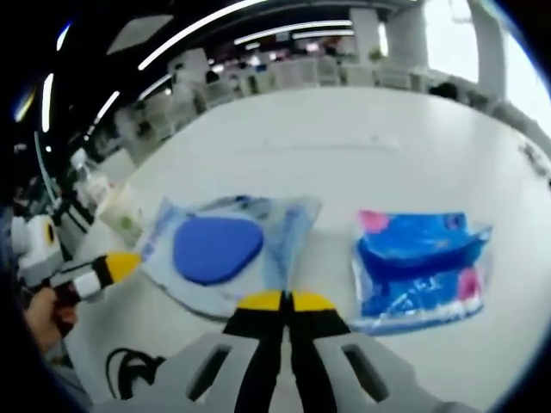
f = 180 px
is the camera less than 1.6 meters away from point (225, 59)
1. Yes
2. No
2
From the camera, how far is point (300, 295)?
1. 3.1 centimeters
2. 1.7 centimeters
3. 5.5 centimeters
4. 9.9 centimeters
4
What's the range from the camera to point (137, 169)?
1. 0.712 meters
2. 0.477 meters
2
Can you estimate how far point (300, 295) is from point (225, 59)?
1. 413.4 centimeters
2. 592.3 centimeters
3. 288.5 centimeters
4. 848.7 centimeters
1
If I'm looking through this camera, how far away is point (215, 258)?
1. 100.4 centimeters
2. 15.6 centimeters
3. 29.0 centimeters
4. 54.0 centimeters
2
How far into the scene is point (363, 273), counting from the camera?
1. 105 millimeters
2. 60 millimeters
1
